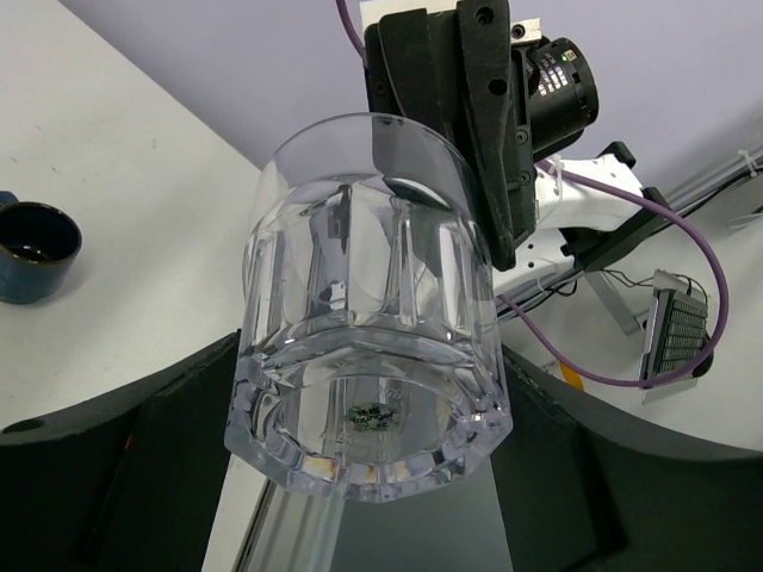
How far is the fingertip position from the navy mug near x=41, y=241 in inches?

It measures 16.3 inches.

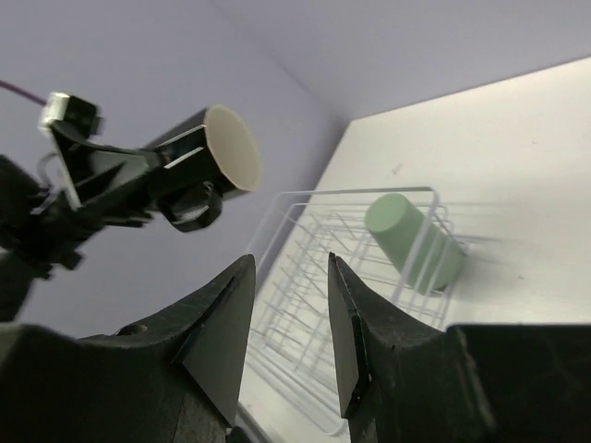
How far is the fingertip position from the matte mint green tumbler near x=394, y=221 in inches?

It measures 11.8 inches.

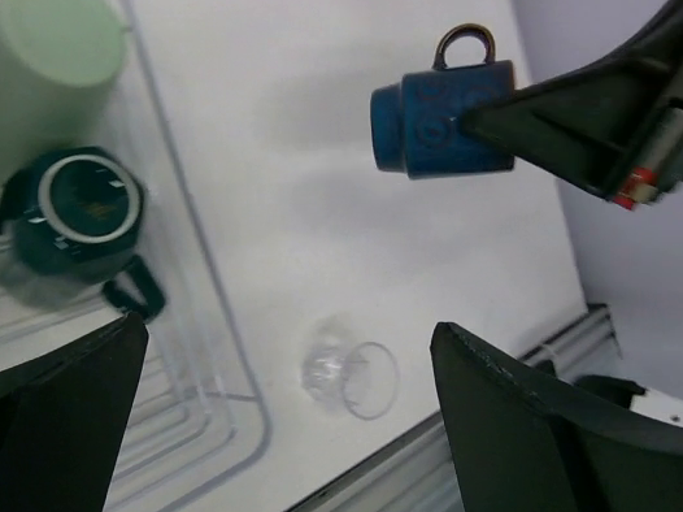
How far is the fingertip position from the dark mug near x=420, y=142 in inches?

It measures 7.1 inches.

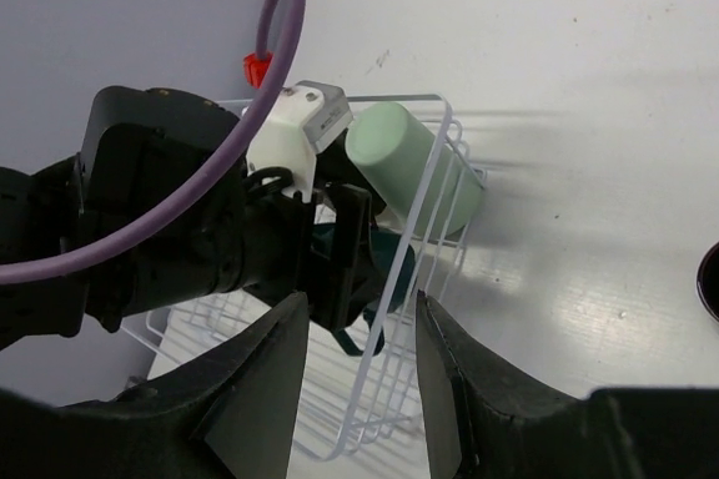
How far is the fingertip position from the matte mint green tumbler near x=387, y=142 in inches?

It measures 10.0 inches.

